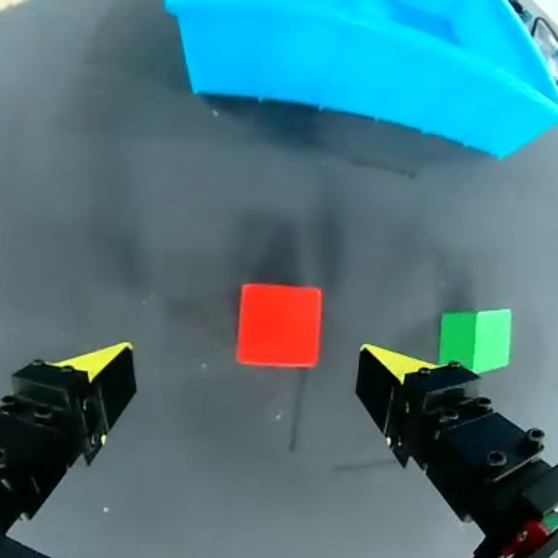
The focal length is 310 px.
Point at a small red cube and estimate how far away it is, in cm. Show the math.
Location: (280, 317)
Endpoints: (238, 323), (319, 328)
Span in pixels = √((319 − 238)² + (328 − 323)²) = 81 px
Physical span ≈ 3.0 cm
Depth = focal length × physical span ÷ span in pixels = 310 × 3.0 ÷ 81 = 11.5 cm
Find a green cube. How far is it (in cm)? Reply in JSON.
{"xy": [475, 337], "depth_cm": 11.0}
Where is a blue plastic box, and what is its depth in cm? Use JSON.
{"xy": [306, 8], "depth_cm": 9.5}
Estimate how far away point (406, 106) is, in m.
0.14
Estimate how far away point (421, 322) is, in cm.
13.9
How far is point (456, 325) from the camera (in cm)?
12.6
